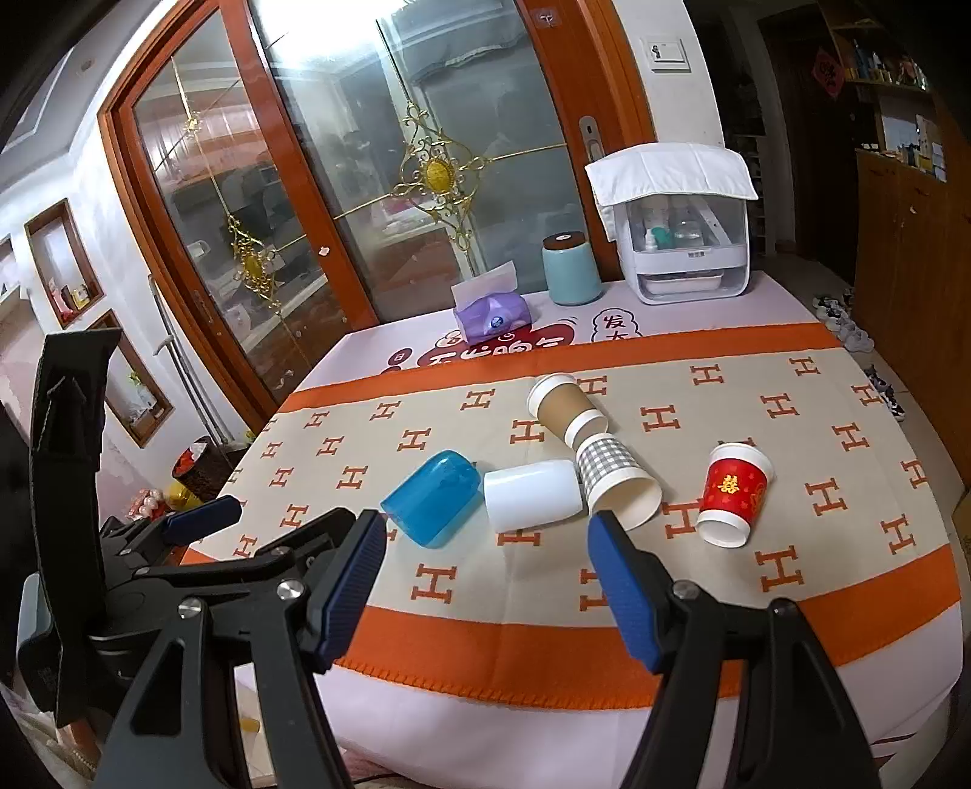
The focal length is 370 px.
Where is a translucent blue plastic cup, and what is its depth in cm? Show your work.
Location: (423, 505)
Opposite edges: (401, 528), (468, 461)
Size in the image = √((468 - 401)² + (528 - 461)²) = 95 px
Actual size ≈ 10.2 cm
Depth = focal length × actual size / size in the image = 370 × 10.2 / 95 = 39.7 cm
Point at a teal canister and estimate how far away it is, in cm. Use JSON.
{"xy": [571, 272], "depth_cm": 66.8}
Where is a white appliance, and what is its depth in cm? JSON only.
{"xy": [669, 201], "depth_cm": 50.9}
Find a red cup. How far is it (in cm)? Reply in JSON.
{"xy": [740, 470], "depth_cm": 26.8}
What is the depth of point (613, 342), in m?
0.577
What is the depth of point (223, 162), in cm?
72.6
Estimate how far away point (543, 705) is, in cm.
23.1
